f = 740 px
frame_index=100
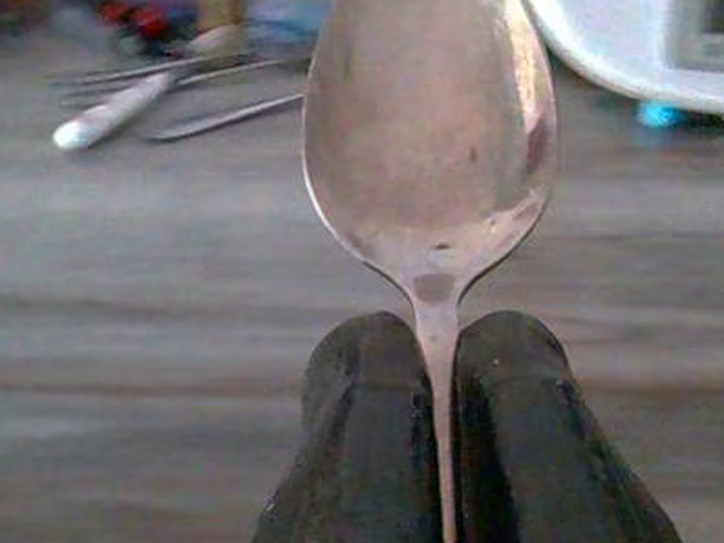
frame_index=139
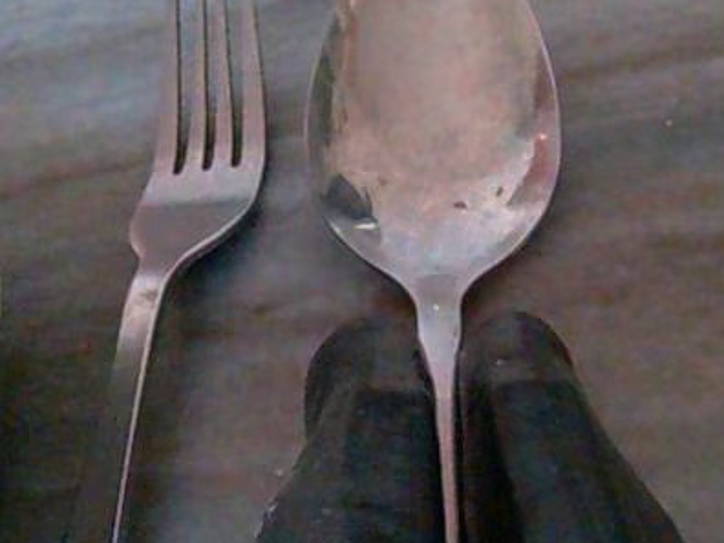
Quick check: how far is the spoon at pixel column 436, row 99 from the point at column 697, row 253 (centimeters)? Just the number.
4.9
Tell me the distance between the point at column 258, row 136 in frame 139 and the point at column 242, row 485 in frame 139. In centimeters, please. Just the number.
6.1
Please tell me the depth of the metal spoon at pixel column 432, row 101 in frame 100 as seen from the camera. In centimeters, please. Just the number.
12.3
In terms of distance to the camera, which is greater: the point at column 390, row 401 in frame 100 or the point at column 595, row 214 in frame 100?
point at column 595, row 214 in frame 100
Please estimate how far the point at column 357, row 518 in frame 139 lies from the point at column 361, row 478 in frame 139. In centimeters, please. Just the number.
0.5
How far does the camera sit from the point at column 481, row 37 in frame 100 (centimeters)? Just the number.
12.4
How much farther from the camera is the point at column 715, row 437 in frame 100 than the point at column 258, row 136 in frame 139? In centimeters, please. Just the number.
4.1
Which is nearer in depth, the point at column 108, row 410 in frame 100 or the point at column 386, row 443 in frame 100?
point at column 386, row 443 in frame 100
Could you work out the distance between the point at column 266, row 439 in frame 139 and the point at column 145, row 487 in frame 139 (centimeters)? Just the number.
1.8
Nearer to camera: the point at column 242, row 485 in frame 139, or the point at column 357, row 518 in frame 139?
point at column 357, row 518 in frame 139
